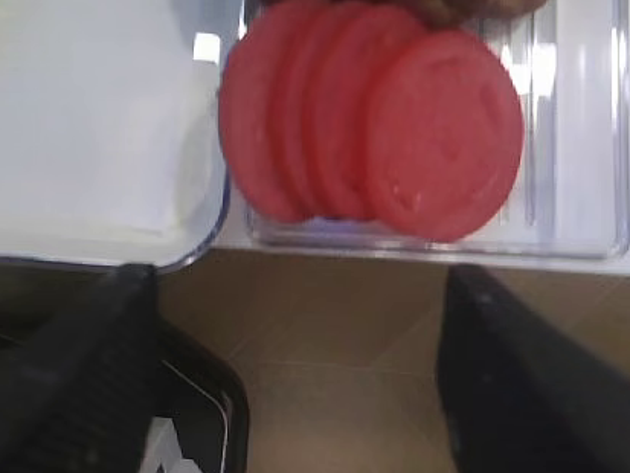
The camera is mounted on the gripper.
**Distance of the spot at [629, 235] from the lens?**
around 0.255 m

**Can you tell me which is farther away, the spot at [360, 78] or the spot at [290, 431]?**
the spot at [290, 431]

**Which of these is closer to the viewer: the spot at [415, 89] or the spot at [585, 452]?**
the spot at [585, 452]

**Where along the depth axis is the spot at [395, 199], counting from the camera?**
around 0.261 m

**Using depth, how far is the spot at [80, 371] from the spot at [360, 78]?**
around 0.183 m

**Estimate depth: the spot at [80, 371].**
around 0.085 m

